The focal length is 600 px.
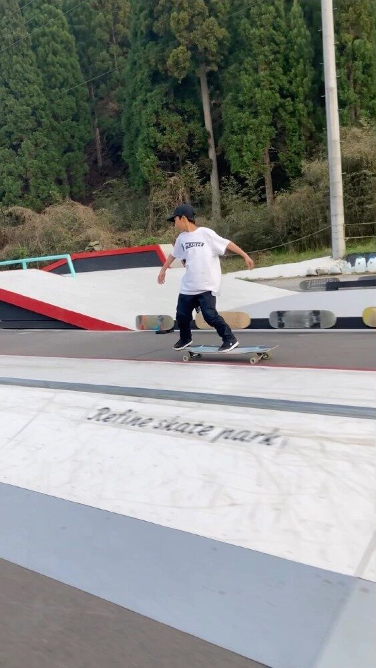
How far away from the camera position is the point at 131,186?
1281 inches

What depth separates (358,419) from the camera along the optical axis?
3.41 meters

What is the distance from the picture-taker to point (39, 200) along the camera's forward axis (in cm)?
3172

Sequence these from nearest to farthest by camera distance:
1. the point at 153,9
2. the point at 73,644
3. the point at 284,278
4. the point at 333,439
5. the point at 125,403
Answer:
1. the point at 73,644
2. the point at 333,439
3. the point at 125,403
4. the point at 284,278
5. the point at 153,9

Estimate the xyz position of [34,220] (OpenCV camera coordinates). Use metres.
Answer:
(-6.93, -5.11, 26.95)

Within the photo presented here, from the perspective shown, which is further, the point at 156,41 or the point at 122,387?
the point at 156,41

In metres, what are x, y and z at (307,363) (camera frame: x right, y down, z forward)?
(1.13, 0.28, 5.62)

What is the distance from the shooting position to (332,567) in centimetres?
231

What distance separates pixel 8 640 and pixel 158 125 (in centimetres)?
2929

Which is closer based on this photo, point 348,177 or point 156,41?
point 348,177

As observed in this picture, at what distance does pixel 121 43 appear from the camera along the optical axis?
37781 mm

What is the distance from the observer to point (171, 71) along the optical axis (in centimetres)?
2789

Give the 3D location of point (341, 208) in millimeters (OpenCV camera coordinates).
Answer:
(4757, -3899, 18500)

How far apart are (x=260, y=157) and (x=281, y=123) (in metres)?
1.72

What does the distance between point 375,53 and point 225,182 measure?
8.67m

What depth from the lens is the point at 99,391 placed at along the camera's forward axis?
4.73m

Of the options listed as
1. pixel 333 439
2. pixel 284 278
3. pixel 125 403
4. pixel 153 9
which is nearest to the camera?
pixel 333 439

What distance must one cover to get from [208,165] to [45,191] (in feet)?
29.6

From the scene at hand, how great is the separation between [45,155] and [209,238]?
28.8 meters

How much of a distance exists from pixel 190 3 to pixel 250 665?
2944cm

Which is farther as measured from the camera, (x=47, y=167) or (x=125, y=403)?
(x=47, y=167)

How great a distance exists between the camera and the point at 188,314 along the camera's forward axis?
610cm

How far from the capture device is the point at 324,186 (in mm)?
22172
